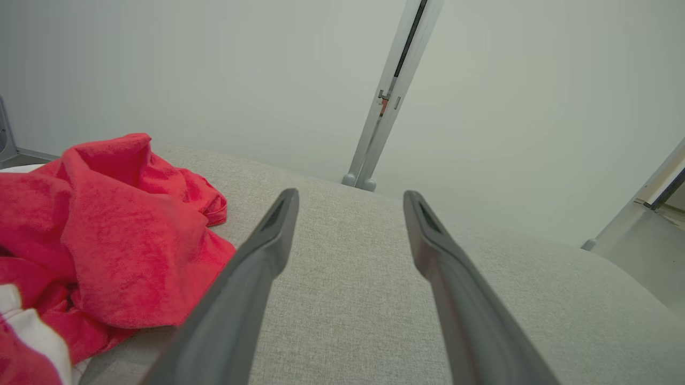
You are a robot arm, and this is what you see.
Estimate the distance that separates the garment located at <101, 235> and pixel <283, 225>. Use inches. 5.6 inches
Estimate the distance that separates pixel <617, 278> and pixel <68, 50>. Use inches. 53.9 inches
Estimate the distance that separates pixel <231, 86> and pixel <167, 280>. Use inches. 25.2 inches
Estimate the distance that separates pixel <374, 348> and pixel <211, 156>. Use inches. 14.6 inches
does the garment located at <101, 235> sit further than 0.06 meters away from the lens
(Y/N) Y
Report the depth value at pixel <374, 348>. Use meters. 0.226 meters
